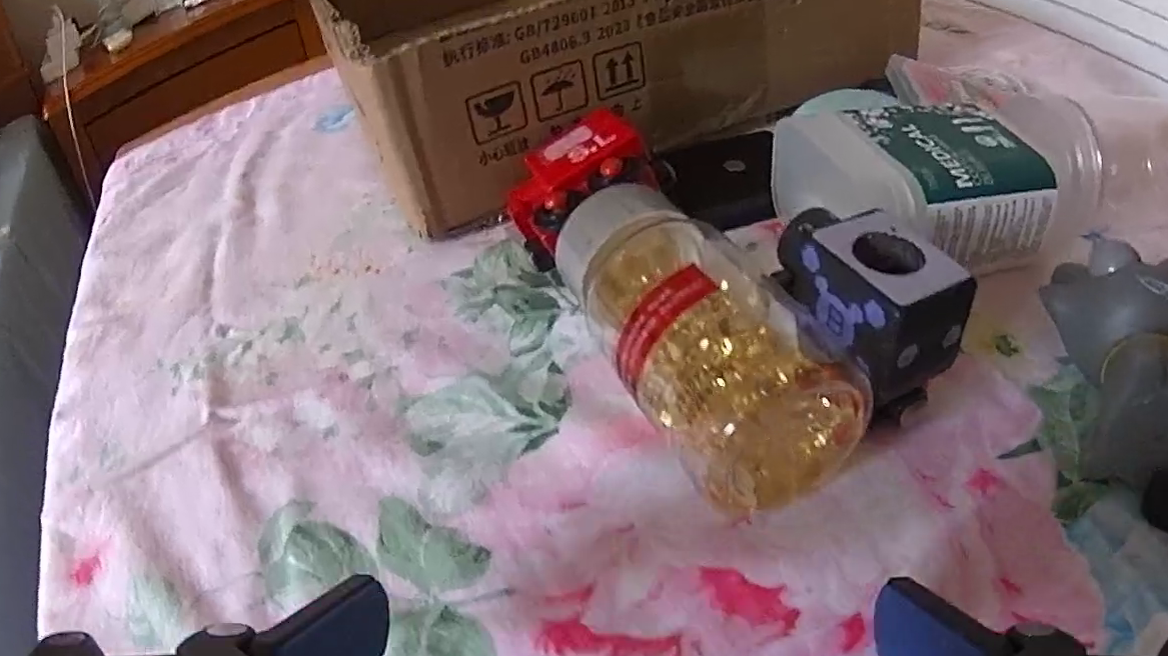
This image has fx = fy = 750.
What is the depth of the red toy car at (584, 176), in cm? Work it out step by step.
Physical span ≈ 5.0 cm
Endpoints: (517, 227), (639, 135)
Span in the image = √((639 - 517)² + (227 - 135)²) = 153 px
Depth = focal length × physical span / span in the image = 750 × 5.0 / 153 = 24.5 cm
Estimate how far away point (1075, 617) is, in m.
0.146
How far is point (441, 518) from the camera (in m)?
0.184
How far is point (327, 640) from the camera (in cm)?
11.0
